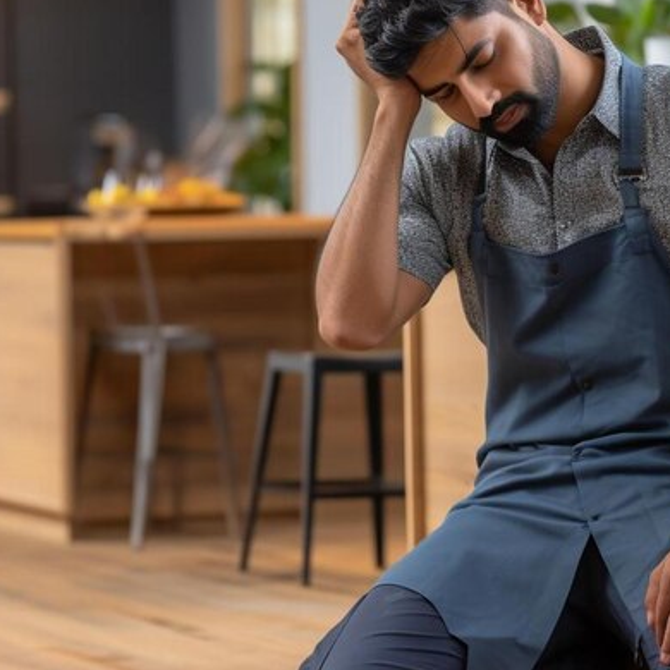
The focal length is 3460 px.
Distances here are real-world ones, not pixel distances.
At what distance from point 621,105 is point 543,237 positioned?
8.0 inches

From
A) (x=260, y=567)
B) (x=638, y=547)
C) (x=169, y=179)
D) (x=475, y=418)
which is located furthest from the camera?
(x=169, y=179)

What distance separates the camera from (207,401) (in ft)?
28.4

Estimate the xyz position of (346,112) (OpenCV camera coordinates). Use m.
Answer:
(0.04, -0.73, 11.37)

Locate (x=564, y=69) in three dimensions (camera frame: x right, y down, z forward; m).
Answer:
(0.29, -0.34, 4.41)

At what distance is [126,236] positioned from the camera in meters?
8.18

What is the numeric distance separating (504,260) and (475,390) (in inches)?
34.9

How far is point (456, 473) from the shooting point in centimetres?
548

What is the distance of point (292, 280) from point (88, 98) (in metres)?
6.89

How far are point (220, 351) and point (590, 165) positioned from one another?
4286mm

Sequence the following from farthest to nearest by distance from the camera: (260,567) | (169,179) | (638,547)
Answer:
1. (169,179)
2. (260,567)
3. (638,547)

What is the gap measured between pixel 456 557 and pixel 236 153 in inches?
343

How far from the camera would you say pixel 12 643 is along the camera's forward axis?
6104 mm

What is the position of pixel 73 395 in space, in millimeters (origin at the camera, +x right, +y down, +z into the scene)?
(-634, 148, 8383)

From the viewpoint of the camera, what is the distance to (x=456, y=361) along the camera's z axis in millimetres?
5463

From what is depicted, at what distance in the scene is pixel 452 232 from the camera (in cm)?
465

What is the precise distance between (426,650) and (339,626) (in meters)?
0.19

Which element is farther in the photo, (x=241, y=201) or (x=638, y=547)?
(x=241, y=201)

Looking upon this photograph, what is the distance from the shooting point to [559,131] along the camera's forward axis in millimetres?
4462

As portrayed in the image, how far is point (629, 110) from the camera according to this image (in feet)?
14.4

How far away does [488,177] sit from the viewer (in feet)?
15.0

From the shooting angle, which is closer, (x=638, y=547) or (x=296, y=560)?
(x=638, y=547)

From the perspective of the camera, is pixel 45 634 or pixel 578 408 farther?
pixel 45 634
